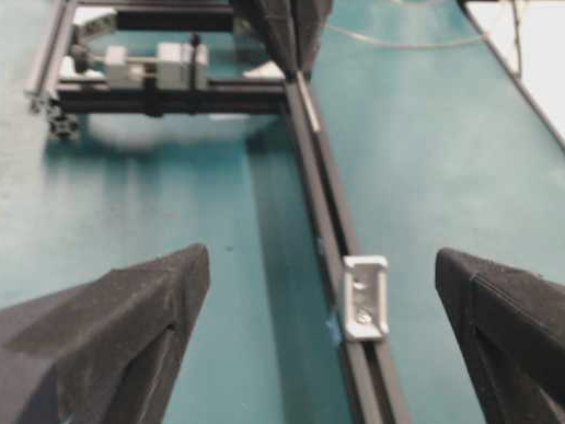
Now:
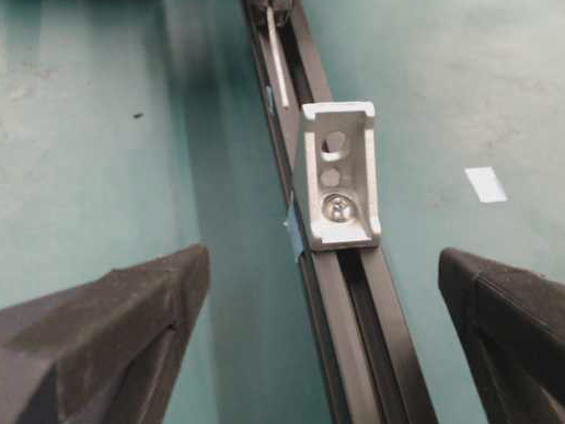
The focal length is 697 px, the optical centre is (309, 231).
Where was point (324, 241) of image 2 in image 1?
[354, 335]
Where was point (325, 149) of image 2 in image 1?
[356, 282]
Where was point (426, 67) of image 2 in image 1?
[421, 219]
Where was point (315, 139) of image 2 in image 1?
[351, 277]
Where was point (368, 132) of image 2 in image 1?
[381, 273]
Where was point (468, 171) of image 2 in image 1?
hidden
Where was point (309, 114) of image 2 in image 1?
[347, 263]
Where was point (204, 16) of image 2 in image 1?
[269, 177]
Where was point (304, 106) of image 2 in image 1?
[345, 258]
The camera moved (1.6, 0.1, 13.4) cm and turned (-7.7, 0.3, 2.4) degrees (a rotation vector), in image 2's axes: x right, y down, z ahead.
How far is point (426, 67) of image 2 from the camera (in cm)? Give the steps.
Match in image 1: (421, 219)
Lens distortion: small
Without the rotation = (421, 219) rotated by (7.7, -0.3, -2.4) degrees = (416, 120)
Disparity in y = 120 - 67 = 53 px
Pixels from centre = 120 - 231 = -111 px
Depth = (focal length * move down - pixels from centre * move ahead) / disparity = (697 * 0.1 - (-111) * 13.4) / 53 = (69.7 - (-1487.4)) / 53 = 1557.1 / 53 = 29.4 cm
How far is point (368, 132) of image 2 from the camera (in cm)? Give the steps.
Match in image 1: (381, 273)
Lens distortion: small
Without the rotation = (381, 273) rotated by (7.7, -0.3, -2.4) degrees = (377, 176)
Disparity in y = 176 - 132 = 44 px
Pixels from centre = 176 - 231 = -55 px
Depth = (focal length * move down - pixels from centre * move ahead) / disparity = (697 * 0.1 - (-55) * 13.4) / 44 = (69.7 - (-737)) / 44 = 806.7 / 44 = 18.3 cm
